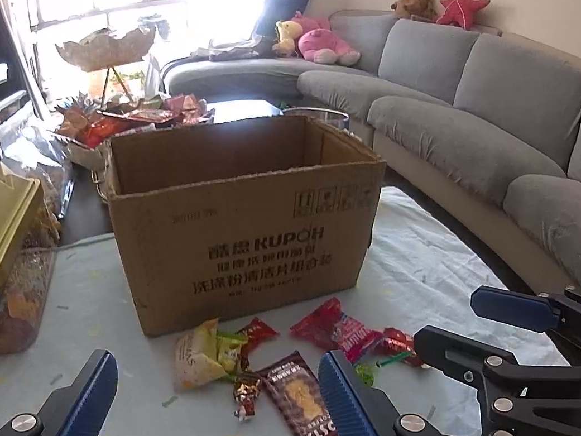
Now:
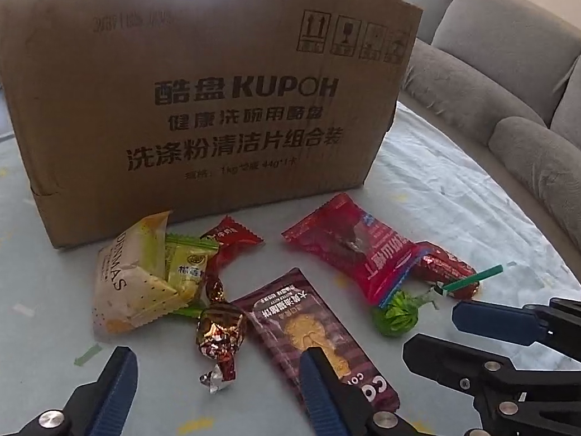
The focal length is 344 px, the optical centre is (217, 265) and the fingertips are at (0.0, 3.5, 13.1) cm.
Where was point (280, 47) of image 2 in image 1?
[282, 217]
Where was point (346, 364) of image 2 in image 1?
[320, 408]
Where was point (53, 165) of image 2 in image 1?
[148, 291]
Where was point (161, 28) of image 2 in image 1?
[210, 218]
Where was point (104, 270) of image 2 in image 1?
[181, 353]
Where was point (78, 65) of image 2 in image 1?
[164, 241]
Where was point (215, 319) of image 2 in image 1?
[244, 381]
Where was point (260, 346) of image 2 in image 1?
[269, 398]
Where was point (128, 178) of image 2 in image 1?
[193, 298]
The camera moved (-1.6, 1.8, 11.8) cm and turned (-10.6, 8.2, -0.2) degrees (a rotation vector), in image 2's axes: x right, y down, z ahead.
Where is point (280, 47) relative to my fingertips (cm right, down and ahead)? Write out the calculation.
Same point in image 1: (282, 217)
Lens distortion: too large to triangulate
Estimated depth ≈ 13.7 cm
Right of the camera ≈ 3.0 cm
Down from the camera ≈ -10.3 cm
Offset = (right, down, depth) - fingertips = (3.0, -10.3, 13.7) - (0.0, 3.5, 13.1) = (3.0, -13.8, 0.6) cm
Would the fingertips close on that exact spot? no
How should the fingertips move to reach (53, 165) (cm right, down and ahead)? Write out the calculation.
Same point in image 1: (148, 291)
Lens distortion: too large to triangulate
Estimated depth ≈ 14.4 cm
Right of the camera ≈ -7.7 cm
Down from the camera ≈ -4.7 cm
Offset = (right, down, depth) - fingertips = (-7.7, -4.7, 14.4) - (0.0, 3.5, 13.1) = (-7.7, -8.2, 1.3) cm
Would the fingertips close on that exact spot? no
